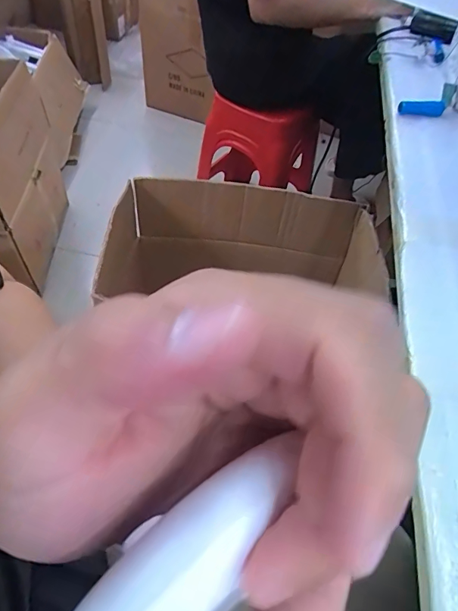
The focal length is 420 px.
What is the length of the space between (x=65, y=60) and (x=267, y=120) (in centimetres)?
158.9

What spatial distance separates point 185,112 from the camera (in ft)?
7.642

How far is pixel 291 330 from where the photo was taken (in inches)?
2.97

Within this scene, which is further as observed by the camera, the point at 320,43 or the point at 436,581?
the point at 320,43

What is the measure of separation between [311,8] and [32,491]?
1169 millimetres

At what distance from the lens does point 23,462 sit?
0.079 meters

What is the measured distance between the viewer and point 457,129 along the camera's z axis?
58.4 centimetres

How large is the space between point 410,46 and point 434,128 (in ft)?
0.769

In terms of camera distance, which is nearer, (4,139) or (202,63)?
(4,139)

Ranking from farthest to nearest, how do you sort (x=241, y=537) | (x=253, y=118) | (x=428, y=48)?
(x=253, y=118), (x=428, y=48), (x=241, y=537)

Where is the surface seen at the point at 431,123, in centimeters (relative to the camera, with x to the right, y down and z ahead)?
(28.1, -25.1, 58.2)

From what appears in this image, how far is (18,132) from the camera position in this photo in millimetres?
1254

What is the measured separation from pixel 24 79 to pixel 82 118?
1048 mm

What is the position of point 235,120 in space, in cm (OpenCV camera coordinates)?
(1.9, -55.9, 127.6)

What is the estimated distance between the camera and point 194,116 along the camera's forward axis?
2244 mm

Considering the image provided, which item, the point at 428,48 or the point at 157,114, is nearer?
the point at 428,48

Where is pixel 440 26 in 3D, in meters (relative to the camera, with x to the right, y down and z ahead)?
(0.329, -0.432, 0.653)

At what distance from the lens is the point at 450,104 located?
58.3 centimetres

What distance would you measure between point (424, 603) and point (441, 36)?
2.556 feet

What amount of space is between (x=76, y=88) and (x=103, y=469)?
2.553 meters

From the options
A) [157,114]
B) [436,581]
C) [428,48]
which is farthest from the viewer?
[157,114]

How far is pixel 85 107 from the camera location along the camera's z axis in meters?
2.280

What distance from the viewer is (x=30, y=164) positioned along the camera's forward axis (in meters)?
1.266
